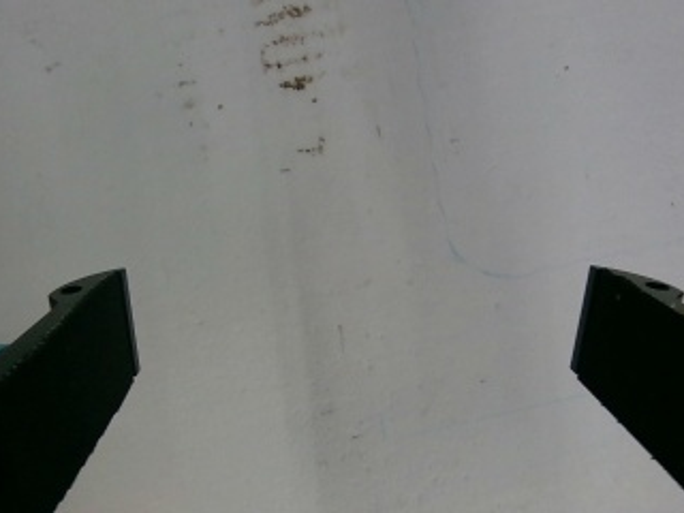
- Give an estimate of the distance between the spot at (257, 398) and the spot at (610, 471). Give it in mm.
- That's roughly 200 mm.
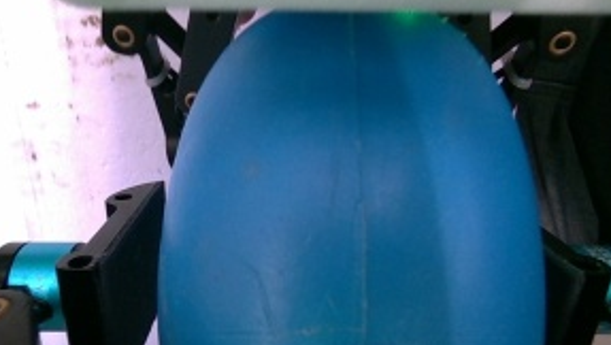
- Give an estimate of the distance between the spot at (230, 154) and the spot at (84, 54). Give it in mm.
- That's roughly 246 mm.
